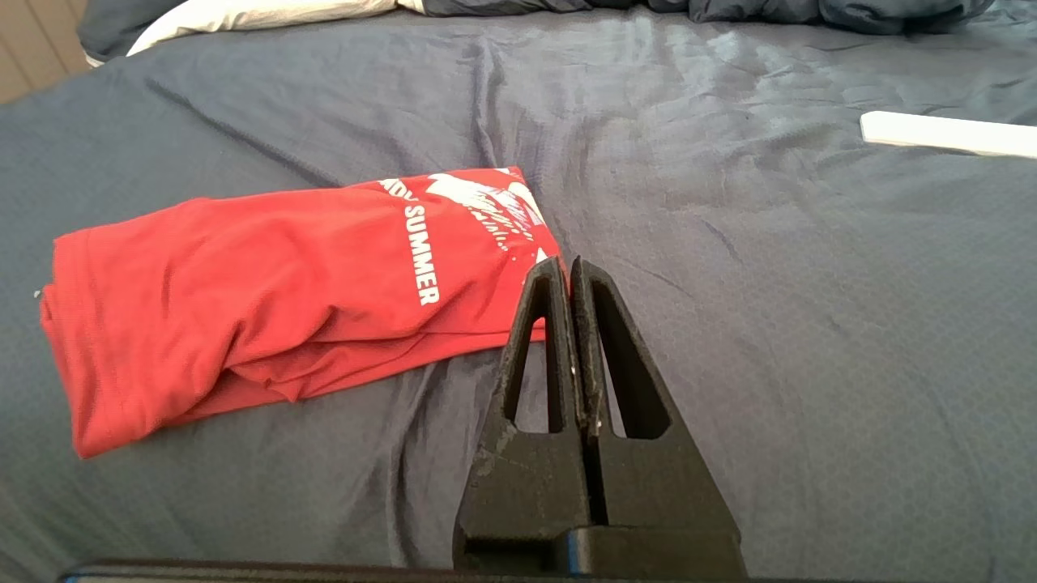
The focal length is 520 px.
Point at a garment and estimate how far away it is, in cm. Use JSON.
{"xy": [266, 285], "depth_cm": 28.8}
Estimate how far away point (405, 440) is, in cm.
29.5
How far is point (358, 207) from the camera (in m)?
0.31
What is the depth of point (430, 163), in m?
0.48
